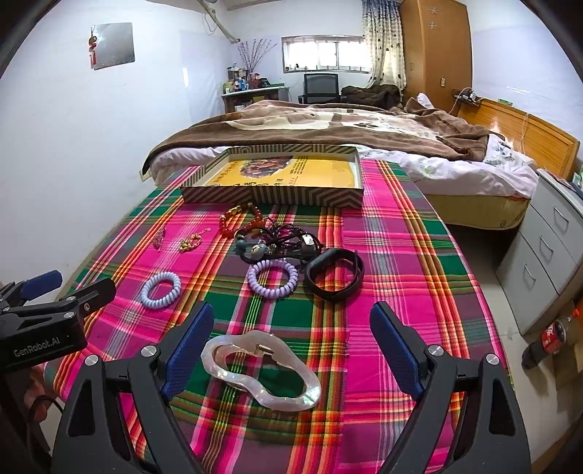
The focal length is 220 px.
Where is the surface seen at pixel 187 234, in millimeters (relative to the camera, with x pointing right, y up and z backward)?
(-154, 15, -314)

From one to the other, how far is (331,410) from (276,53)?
3260mm

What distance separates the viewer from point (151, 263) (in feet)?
0.878

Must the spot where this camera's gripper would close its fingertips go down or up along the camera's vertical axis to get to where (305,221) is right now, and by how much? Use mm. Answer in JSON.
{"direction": "up", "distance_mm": 69}

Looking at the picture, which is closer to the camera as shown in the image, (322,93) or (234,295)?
(234,295)

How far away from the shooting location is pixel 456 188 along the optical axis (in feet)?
2.102

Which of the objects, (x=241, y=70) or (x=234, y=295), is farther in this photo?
(x=241, y=70)

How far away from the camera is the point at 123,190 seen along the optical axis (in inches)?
47.88

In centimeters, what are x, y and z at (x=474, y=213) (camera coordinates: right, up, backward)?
(74.4, 12.6, -67.0)

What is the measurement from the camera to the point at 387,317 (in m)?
0.096

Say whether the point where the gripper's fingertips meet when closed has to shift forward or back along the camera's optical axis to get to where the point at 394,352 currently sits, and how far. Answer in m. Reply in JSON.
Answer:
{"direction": "back", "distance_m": 0.047}

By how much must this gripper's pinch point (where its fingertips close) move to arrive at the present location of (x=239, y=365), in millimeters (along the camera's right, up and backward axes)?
(-43, -65, -37)

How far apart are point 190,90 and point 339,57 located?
6.194ft

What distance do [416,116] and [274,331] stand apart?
188.5 centimetres

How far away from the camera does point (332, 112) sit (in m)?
1.499

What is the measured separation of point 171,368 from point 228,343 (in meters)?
0.093

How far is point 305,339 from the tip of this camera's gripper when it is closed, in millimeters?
71

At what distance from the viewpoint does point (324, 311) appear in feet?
0.665

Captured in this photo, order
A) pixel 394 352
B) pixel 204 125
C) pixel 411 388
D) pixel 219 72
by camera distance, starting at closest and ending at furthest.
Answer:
pixel 411 388
pixel 394 352
pixel 204 125
pixel 219 72

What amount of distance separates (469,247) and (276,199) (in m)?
1.136

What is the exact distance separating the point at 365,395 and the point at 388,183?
0.377 meters

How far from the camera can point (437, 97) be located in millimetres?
1422

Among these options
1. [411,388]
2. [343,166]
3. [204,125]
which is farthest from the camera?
[204,125]

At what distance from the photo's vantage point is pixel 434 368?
6.0 cm

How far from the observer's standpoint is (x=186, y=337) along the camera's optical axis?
0.266ft

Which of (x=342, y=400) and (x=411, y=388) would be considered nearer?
(x=411, y=388)

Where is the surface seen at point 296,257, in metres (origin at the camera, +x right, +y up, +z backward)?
(0.007, -0.014, -0.248)
